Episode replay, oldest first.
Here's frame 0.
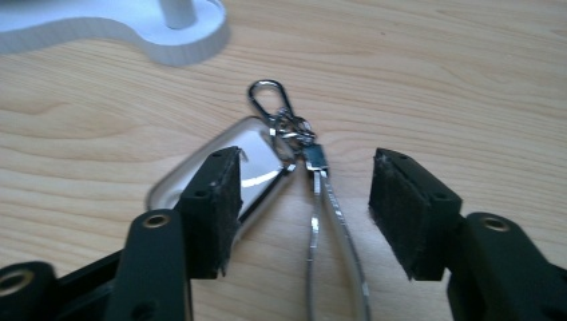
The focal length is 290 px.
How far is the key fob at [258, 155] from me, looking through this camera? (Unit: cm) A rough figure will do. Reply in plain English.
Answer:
The camera is 13 cm from the key fob at [258, 155].
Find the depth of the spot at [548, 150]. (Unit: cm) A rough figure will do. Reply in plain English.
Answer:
The spot at [548, 150] sits about 15 cm away.
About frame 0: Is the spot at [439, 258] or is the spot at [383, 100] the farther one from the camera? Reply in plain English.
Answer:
The farther one is the spot at [383, 100].
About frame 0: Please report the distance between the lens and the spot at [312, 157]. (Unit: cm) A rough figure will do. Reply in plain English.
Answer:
It's roughly 13 cm from the lens.
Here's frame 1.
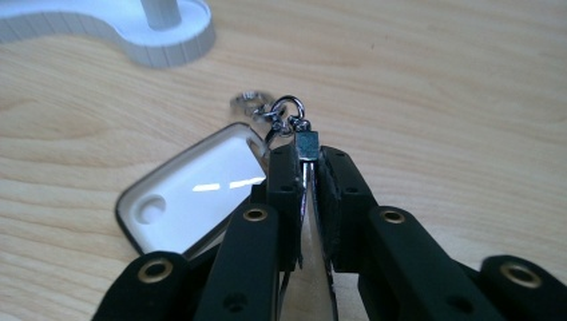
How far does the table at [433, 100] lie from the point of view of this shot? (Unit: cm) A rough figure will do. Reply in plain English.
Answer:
The camera is 17 cm from the table at [433, 100].
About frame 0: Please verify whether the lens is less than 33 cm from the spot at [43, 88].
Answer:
Yes
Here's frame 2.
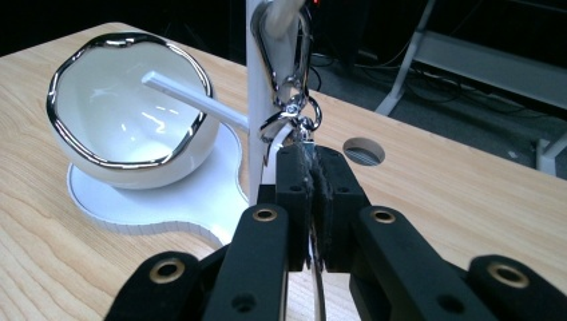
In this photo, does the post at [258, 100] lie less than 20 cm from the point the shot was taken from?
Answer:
Yes
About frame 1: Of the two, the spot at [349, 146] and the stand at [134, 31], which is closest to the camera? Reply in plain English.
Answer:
The spot at [349, 146], I think.
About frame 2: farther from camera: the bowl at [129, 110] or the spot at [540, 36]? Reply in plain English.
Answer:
My answer is the spot at [540, 36].
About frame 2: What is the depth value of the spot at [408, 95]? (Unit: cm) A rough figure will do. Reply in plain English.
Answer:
The camera is 164 cm from the spot at [408, 95].
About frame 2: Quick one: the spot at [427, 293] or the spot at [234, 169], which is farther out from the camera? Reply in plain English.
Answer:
The spot at [234, 169] is deeper.
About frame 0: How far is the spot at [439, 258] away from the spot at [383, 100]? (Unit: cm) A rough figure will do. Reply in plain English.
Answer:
About 11 cm apart.
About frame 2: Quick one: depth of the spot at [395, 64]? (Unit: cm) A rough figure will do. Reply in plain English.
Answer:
About 173 cm.
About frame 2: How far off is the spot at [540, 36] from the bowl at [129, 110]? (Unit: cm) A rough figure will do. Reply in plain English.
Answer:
roughly 177 cm
